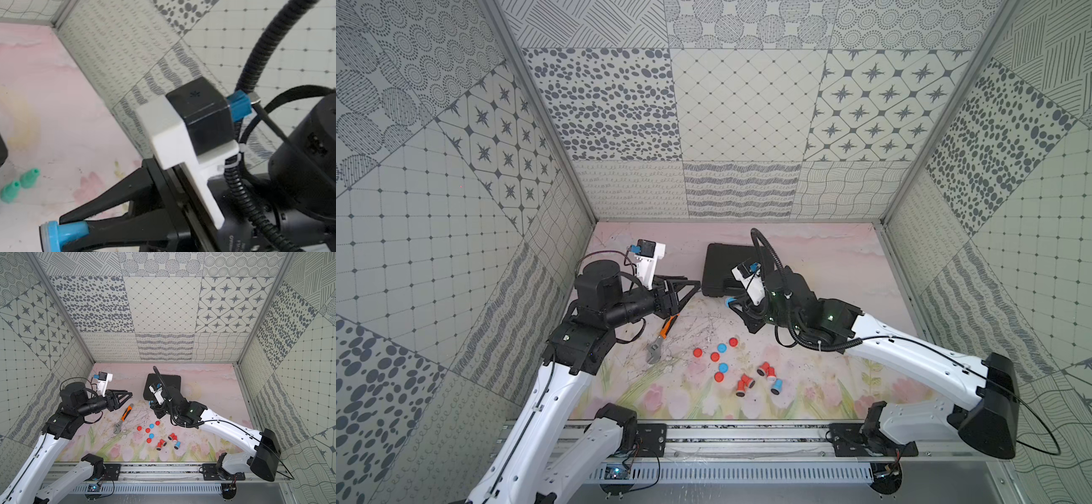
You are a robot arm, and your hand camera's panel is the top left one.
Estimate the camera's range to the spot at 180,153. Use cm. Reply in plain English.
The z-distance from the camera to the spot at 180,153 is 17.2 cm.

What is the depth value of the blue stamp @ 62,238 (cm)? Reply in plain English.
The z-distance from the camera to the blue stamp @ 62,238 is 19.8 cm.

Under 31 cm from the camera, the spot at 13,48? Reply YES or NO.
NO

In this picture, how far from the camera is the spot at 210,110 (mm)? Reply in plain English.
The distance from the camera to the spot at 210,110 is 169 mm.

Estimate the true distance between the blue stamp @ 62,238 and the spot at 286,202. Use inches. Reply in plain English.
The straight-line distance between the blue stamp @ 62,238 and the spot at 286,202 is 6.3 in.

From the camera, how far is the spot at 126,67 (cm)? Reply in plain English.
The range from the camera to the spot at 126,67 is 88.7 cm.

